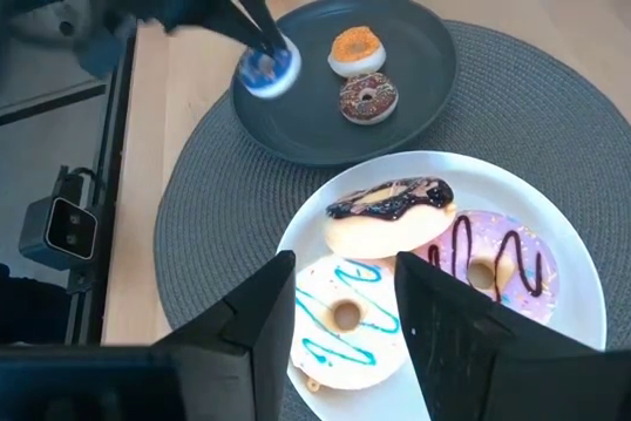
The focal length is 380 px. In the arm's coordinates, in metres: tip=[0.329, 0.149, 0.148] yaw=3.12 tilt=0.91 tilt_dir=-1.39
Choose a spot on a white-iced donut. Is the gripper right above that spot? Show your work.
White-iced donut: at (350, 353)
Going straight down, the gripper lands at: (388, 351)
Gap right in the image ≈ -0.022 m
Gap up in the image ≈ 0.000 m
Image right, in the arm's axes = (cos(yaw), sin(yaw)) = (cos(3.12), sin(3.12)) = (-1.000, 0.022)
Image up, in the arm's axes = (-sin(yaw), cos(yaw)) = (-0.022, -1.000)
Move = gap right × image right + gap up × image up = -0.022 × (-1.000, 0.022) + 0.000 × (-0.022, -1.000) = (0.022, 0.000) m
Goal = tip + move = (0.329, 0.149) + (0.022, 0.000) = (0.351, 0.149) m
Distance to move = √(0.022² + 0.000²) = 0.022 m
Lined up (within 0.02 m)? 0.022 ≥ 0.02, so no
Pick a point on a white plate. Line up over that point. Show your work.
White plate: at (490, 189)
Going straight down, the gripper lands at: (388, 351)
Gap right in the image ≈ 0.078 m
Gap up in the image ≈ 0.105 m
Image right, in the arm's axes = (cos(yaw), sin(yaw)) = (cos(3.12), sin(3.12)) = (-1.000, 0.022)
Image up, in the arm's axes = (-sin(yaw), cos(yaw)) = (-0.022, -1.000)
Move = gap right × image right + gap up × image up = 0.078 × (-1.000, 0.022) + 0.105 × (-0.022, -1.000) = (-0.080, -0.103) m
Goal = tip + move = (0.329, 0.149) + (-0.080, -0.103) = (0.249, 0.046) m
Distance to move = √((-0.080)² + (-0.103)²) = 0.130 m
Lined up already (within 0.02 m)? 0.130 ≥ 0.02, so no
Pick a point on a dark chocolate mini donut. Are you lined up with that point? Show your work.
Dark chocolate mini donut: at (367, 92)
Going straight down, the gripper lands at: (388, 351)
Gap right in the image ≈ 0.002 m
Gap up in the image ≈ 0.203 m
Image right, in the arm's axes = (cos(yaw), sin(yaw)) = (cos(3.12), sin(3.12)) = (-1.000, 0.022)
Image up, in the arm's axes = (-sin(yaw), cos(yaw)) = (-0.022, -1.000)
Move = gap right × image right + gap up × image up = 0.002 × (-1.000, 0.022) + 0.203 × (-0.022, -1.000) = (-0.006, -0.203) m
Goal = tip + move = (0.329, 0.149) + (-0.006, -0.203) = (0.323, -0.054) m
Distance to move = √((-0.006)² + (-0.203)²) = 0.203 m
Lined up (within 0.02 m)? 0.203 ≥ 0.02, so no
